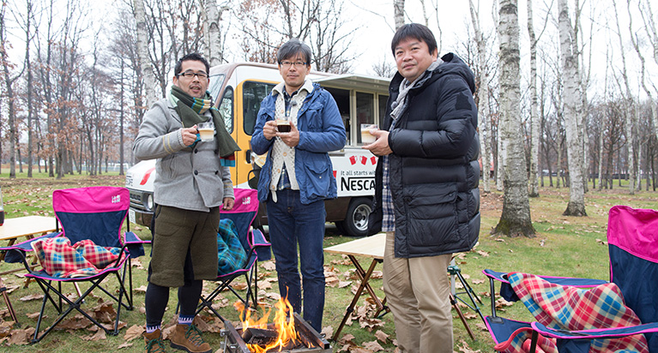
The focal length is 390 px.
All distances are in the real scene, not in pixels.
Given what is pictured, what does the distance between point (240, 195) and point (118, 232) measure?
1154 millimetres

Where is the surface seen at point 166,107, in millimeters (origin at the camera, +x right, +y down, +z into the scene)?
(-1022, -435, 2473)

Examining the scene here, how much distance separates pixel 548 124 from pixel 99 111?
122 ft

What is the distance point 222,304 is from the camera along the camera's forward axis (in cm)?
357

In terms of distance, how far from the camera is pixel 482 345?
9.18 feet

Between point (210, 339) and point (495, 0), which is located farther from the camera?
point (495, 0)

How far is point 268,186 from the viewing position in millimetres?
2564

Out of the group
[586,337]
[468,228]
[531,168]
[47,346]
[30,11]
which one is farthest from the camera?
[30,11]

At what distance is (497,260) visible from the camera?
5168 millimetres

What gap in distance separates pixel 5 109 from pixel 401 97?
31167mm

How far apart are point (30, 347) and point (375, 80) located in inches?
213

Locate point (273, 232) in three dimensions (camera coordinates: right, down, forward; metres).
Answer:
(-0.38, 0.38, 2.65)

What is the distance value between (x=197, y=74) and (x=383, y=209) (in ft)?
4.75

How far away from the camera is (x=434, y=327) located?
1.92 meters

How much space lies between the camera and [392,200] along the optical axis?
2.09 metres

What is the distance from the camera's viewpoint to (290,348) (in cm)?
199

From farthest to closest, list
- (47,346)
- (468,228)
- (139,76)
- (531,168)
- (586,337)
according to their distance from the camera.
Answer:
(139,76) > (531,168) > (47,346) > (468,228) > (586,337)

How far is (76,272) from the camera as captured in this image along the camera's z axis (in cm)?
286

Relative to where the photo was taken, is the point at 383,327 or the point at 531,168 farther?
the point at 531,168

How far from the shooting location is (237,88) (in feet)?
19.1

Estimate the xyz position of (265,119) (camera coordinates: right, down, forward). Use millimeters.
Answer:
(-435, -391, 2689)

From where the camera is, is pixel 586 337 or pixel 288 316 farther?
pixel 288 316

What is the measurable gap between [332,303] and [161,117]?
2.23m
